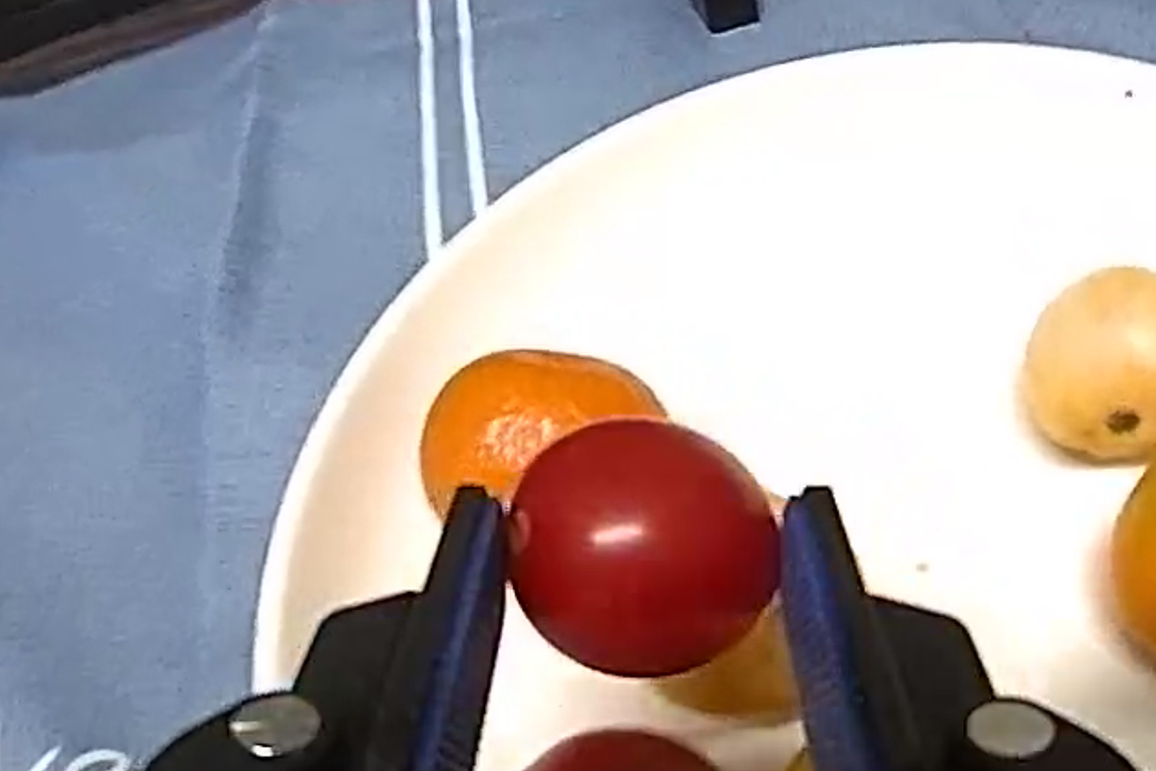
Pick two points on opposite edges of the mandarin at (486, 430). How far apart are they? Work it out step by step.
True size ≈ 3.9 cm
Endpoints: (418, 466), (615, 366)
Apparent size = √((615 − 418)² + (466 − 366)²) = 221 px
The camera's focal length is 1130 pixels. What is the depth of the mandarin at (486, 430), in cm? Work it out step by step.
Distance from the camera = focal length × true size / apparent size = 1130 × 3.9 / 221 = 19.9 cm
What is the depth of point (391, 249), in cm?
28.7
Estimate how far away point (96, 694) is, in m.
0.201
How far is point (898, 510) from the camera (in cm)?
20.8
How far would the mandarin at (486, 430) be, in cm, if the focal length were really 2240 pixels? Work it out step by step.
Distance from the camera = focal length × true size / apparent size = 2240 × 3.9 / 221 = 39.5 cm
